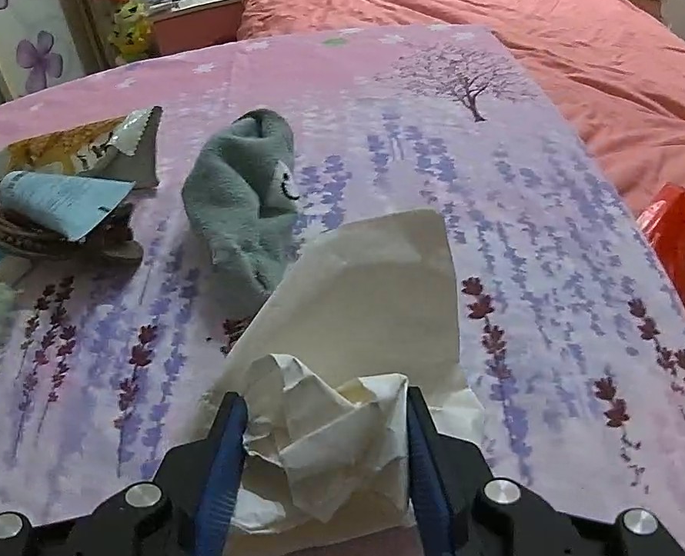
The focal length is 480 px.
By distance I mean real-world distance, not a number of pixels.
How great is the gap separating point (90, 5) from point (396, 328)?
8.007 ft

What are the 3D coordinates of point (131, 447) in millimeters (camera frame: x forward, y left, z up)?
(143, 72, -58)

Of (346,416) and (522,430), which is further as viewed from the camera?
(522,430)

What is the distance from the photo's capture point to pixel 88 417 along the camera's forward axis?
0.498 ft

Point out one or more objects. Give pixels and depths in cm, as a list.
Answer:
- coral cover (556, 41): 106.8 cm
- crumpled white paper (365, 324): 13.1 cm

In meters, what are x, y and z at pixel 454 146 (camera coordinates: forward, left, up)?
(0.247, -0.061, 0.071)

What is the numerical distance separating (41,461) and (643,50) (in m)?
1.504

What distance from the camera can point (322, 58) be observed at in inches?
13.84

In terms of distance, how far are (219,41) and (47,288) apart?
1916mm

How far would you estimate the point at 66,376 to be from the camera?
0.165 metres

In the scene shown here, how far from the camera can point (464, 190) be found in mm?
221

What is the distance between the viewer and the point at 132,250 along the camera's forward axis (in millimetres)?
200

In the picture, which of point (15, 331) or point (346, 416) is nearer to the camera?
point (346, 416)

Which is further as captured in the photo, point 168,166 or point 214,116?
point 214,116

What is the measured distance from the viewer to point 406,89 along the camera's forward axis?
0.979 ft

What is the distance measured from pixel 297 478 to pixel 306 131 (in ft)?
0.705

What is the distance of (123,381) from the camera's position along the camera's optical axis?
6.37 inches

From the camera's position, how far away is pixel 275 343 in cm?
12.2
